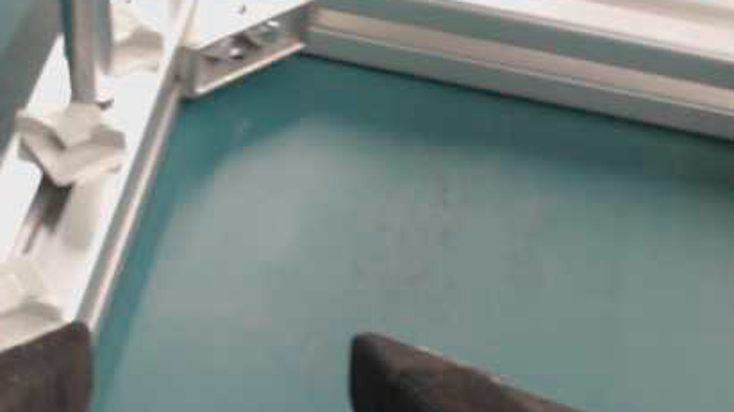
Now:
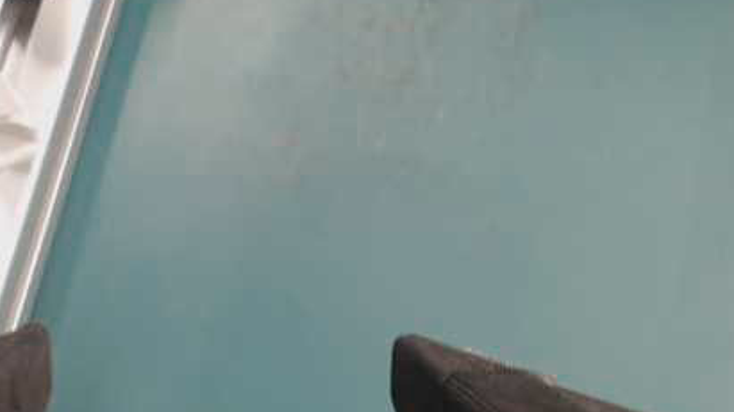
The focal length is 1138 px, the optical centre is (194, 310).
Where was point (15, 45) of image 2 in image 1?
[44, 231]
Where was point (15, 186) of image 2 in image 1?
hidden
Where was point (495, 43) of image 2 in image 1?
[505, 249]
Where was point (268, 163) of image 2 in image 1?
[284, 353]
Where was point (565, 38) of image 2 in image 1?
[573, 246]
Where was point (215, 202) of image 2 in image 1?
[231, 389]
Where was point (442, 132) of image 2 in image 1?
[454, 331]
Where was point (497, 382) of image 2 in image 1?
on the gripper
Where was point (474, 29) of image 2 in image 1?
[485, 235]
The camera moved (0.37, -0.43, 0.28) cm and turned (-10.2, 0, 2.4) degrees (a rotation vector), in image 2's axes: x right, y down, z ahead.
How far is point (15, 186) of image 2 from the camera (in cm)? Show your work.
Same point in image 1: hidden, so can't triangulate
Estimated depth ≈ 23.3 cm
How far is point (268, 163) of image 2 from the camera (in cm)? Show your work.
Same point in image 1: (284, 353)
Lens distortion: small
Without the rotation = (284, 353) rotated by (10.2, 0, -2.4) degrees = (282, 146)
Shift in y = 146 - 163 = -17 px
Pixels from centre = 146 - 310 = -164 px
Depth = (focal length × move down - pixels from centre × move ahead) / shift = (1138 × (-0.43) - (-164) × 0.28) / (-17) = (-489.34 - (-45.92)) / (-17) = -443.42 / (-17) = 26.1 cm
